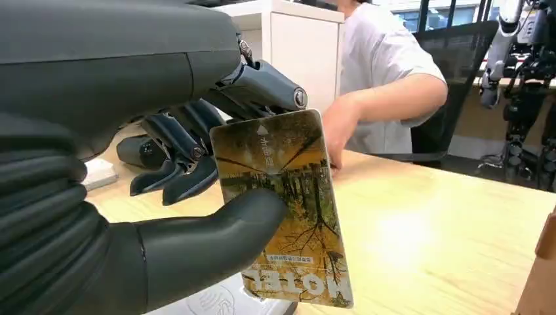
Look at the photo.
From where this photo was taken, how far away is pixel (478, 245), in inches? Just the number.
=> 11.2
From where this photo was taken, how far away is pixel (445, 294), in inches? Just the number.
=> 8.9
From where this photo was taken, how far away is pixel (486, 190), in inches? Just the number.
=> 15.7
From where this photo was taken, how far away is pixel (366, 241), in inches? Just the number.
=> 11.5
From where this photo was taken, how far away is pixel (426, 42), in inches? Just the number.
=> 30.4
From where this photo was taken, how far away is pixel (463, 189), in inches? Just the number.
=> 15.8
